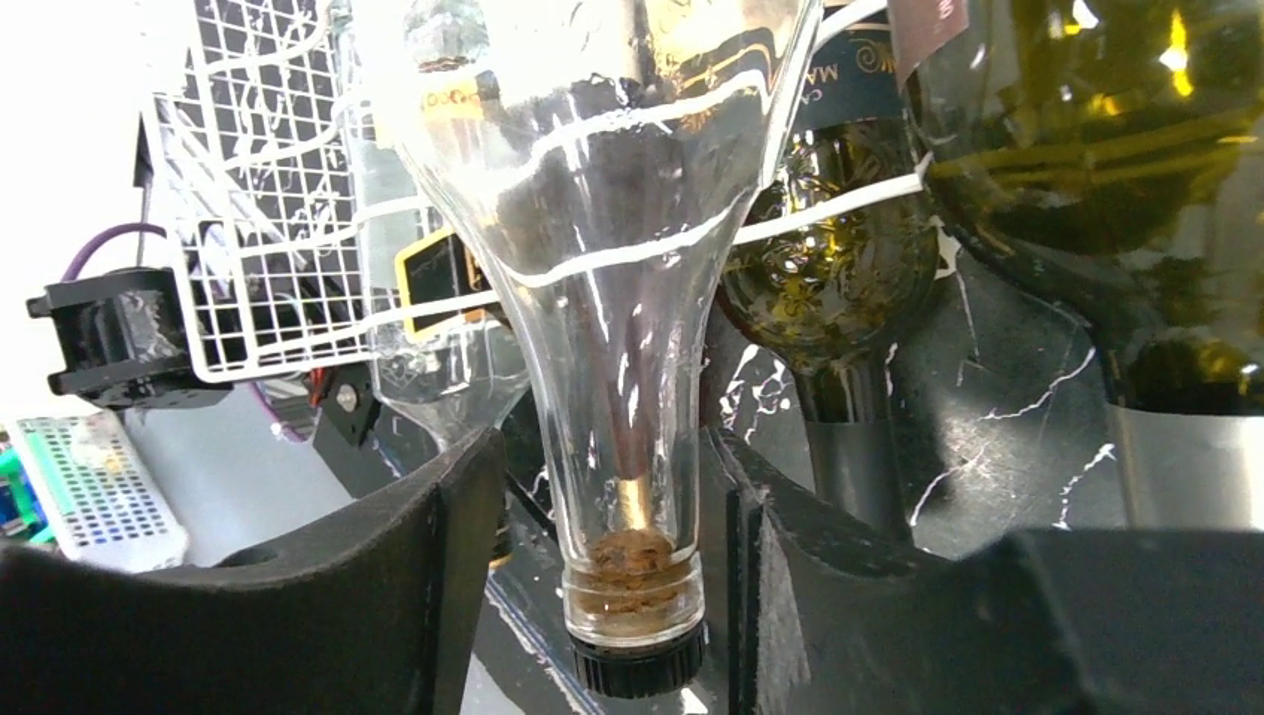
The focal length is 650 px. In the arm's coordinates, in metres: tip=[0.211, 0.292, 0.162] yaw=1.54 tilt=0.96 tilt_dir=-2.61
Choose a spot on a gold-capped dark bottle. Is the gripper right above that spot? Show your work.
Gold-capped dark bottle: pixel (823, 286)
Where the gripper would land: (599, 440)
Error right in the picture ~ 0.022 m
Error up in the picture ~ 0.036 m
Picture right, in the arm's axes = (cos(yaw), sin(yaw)) = (cos(1.54), sin(1.54)) = (0.031, 1.000)
Picture up, in the arm's axes = (-sin(yaw), cos(yaw)) = (-1.000, 0.031)
Move = error right * picture right + error up * picture up = 0.022 * (0.031, 1.000) + 0.036 * (-1.000, 0.031) = (-0.035, 0.023) m
Target = tip + move = (0.211, 0.292) + (-0.035, 0.023) = (0.176, 0.315) m
Distance to move = sqrt((-0.035)**2 + 0.023**2) = 0.042 m
Lined up (within 0.02 m)? 0.042 >= 0.02, so no
